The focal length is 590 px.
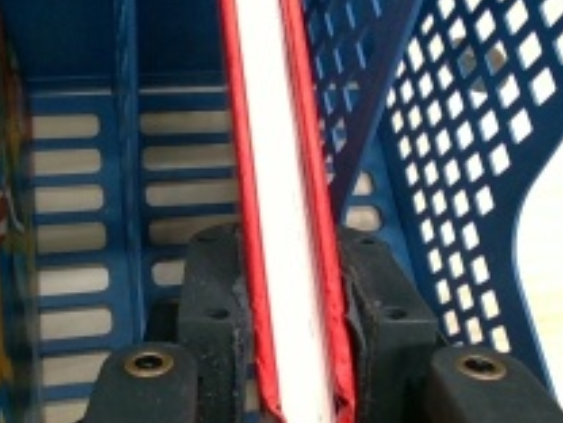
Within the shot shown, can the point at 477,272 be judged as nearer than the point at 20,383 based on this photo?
No

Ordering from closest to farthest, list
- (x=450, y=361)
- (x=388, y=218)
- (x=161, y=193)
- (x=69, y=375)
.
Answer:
(x=450, y=361) → (x=69, y=375) → (x=161, y=193) → (x=388, y=218)

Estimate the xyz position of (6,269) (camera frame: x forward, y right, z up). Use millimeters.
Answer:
(234, -114, -24)

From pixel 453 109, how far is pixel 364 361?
30.2cm

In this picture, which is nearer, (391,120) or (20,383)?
(20,383)

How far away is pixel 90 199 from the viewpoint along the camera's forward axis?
12.88 inches

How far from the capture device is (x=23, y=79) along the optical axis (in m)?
0.32

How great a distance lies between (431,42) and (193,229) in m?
0.17

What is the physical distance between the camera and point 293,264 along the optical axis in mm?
89

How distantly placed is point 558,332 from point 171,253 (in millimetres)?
237

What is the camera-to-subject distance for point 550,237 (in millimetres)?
392

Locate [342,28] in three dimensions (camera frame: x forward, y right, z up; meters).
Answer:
(0.232, 0.023, 0.070)

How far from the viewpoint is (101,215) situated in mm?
324

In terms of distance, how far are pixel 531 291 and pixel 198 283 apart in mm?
329

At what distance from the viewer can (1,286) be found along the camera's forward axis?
0.22m

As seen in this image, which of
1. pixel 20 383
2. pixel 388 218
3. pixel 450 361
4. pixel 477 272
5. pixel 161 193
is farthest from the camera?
pixel 388 218

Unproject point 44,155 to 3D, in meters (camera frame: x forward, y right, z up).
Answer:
(0.331, -0.137, 0.032)

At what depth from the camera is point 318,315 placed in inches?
3.42

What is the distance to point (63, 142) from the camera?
0.34 m

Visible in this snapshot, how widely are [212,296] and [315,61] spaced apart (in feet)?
0.63

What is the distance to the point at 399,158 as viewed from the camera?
0.36 meters

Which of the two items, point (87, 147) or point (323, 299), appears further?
point (87, 147)

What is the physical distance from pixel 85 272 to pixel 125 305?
0.03m
